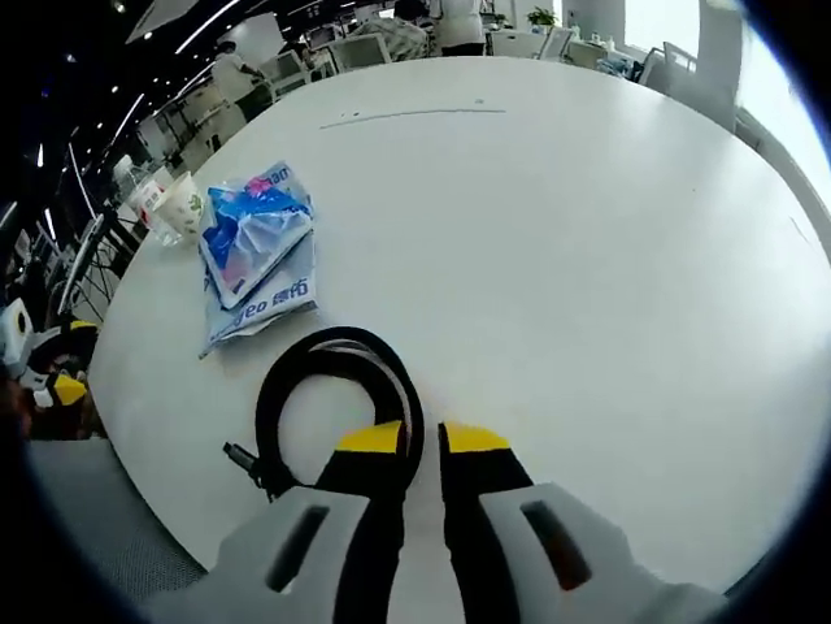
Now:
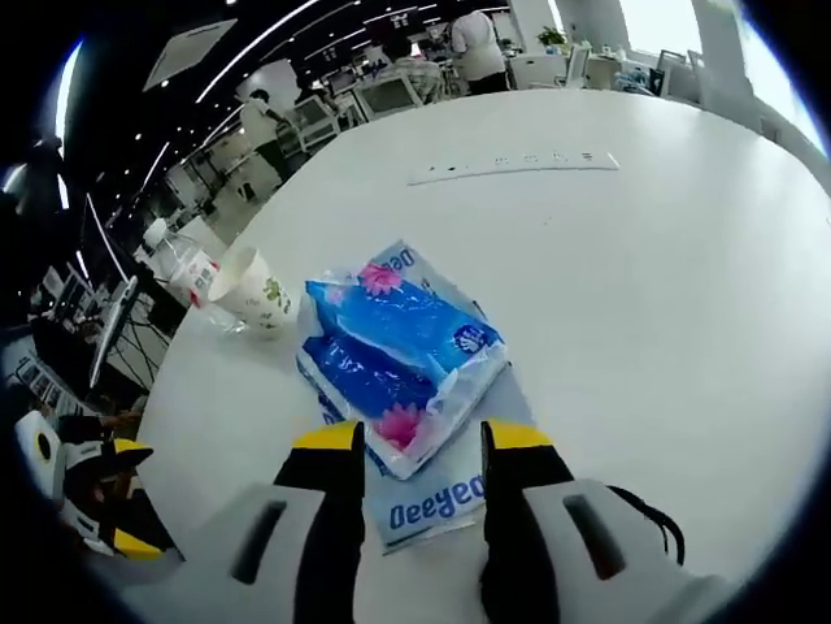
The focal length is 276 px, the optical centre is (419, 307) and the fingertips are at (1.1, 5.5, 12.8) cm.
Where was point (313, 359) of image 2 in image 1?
[207, 242]
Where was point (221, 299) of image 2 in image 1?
[159, 208]
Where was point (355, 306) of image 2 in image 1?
[238, 205]
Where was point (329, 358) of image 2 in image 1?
[215, 240]
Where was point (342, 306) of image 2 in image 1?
[230, 205]
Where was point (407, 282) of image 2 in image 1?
[272, 187]
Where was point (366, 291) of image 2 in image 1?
[249, 196]
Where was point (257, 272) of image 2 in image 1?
[186, 188]
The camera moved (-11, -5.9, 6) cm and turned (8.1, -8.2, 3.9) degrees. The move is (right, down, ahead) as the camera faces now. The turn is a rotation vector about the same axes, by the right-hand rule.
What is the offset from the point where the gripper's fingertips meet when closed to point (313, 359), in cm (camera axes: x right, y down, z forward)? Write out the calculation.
In image 1: (207, 242)
Lens distortion: too large to triangulate
Depth by eye ≈ 19.5 cm
Right of the camera ≈ -8.0 cm
Down from the camera ≈ 4.0 cm
Offset = (right, down, depth) − fingertips = (-8.0, 4.0, 19.5) − (1.1, 5.5, 12.8) = (-9.1, -1.5, 6.7) cm
Would the fingertips close on that exact spot? no
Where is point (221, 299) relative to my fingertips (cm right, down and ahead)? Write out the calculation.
In image 1: (159, 208)
Lens distortion: too large to triangulate
Depth by eye ≈ 20.0 cm
Right of the camera ≈ -17.8 cm
Down from the camera ≈ -0.7 cm
Offset = (right, down, depth) − fingertips = (-17.8, -0.7, 20.0) − (1.1, 5.5, 12.8) = (-18.9, -6.2, 7.2) cm
Would the fingertips close on that exact spot? no
